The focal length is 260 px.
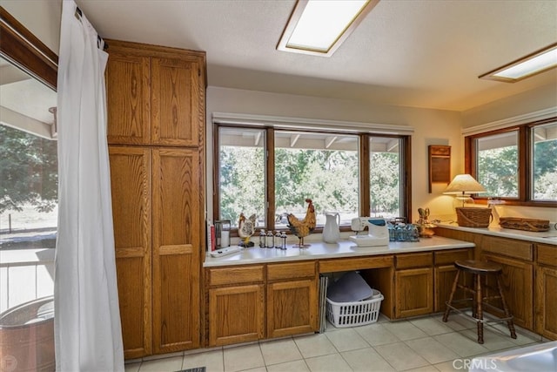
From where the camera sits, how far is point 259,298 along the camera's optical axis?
222 centimetres

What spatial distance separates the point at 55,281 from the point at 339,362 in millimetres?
2002

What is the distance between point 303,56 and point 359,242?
5.97 ft

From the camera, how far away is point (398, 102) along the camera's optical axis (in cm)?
325

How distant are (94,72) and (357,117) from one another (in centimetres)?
267

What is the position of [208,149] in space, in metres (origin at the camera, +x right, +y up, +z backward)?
(-0.74, 0.39, -2.71)

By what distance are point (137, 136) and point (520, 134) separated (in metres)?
4.03

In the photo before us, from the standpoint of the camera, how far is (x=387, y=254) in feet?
8.40

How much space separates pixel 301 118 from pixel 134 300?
2349 mm

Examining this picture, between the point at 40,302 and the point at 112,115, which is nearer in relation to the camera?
the point at 40,302

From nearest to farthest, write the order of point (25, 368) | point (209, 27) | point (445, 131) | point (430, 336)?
1. point (25, 368)
2. point (209, 27)
3. point (430, 336)
4. point (445, 131)

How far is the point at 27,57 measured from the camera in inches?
52.3

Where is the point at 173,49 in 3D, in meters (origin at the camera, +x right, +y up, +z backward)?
(-0.83, 1.08, -2.03)

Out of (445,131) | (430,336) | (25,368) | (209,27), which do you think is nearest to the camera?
(25,368)

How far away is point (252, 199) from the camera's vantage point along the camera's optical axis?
2.92m

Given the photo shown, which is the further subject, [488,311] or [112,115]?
[488,311]

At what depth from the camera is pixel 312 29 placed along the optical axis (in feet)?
5.87

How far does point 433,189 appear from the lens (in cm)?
350

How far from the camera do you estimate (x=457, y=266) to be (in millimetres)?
2531

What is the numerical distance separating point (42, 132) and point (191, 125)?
35.9 inches

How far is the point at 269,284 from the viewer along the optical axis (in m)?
2.24

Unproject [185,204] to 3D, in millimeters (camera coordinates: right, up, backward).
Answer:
(-749, -148, -2076)

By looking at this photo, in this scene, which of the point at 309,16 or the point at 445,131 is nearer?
the point at 309,16
